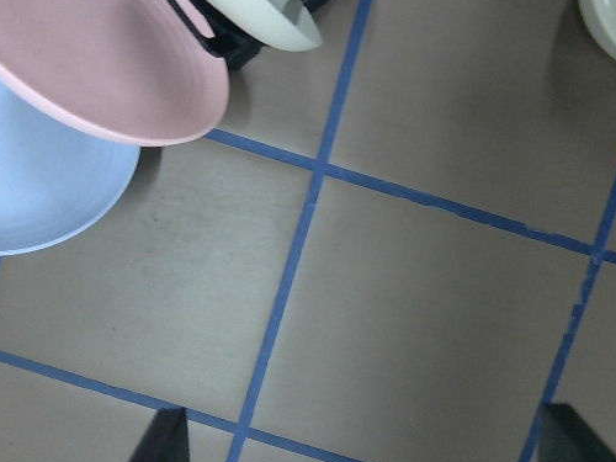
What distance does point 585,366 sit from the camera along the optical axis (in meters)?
0.487

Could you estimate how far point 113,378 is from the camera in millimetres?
504

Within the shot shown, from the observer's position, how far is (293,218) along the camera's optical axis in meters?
0.476

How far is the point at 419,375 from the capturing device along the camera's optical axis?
493mm

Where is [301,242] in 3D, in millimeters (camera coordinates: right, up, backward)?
(-6, -9, -479)

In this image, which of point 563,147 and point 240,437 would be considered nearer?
point 563,147

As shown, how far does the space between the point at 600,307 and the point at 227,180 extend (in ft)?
1.086

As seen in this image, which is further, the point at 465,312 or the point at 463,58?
the point at 465,312

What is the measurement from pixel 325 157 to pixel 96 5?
201 millimetres

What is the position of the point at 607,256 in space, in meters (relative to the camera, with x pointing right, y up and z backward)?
(0.250, -0.022, -0.472)

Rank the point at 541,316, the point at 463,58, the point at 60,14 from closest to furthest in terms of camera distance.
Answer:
1. the point at 60,14
2. the point at 463,58
3. the point at 541,316

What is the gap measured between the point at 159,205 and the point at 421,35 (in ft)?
0.840

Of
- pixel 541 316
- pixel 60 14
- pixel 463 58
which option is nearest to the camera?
pixel 60 14

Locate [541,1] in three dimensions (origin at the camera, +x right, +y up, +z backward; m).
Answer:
(0.185, 0.182, -0.442)

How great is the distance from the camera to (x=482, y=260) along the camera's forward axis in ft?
1.561

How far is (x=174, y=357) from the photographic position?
0.499 metres

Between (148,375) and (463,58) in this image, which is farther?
(148,375)

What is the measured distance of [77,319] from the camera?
0.497 meters

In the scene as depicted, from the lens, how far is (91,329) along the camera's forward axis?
0.498m

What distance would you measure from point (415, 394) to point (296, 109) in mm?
264

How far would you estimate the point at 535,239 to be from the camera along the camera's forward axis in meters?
0.472

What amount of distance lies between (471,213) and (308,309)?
15.8cm

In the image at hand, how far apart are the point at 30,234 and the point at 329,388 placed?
27.1cm
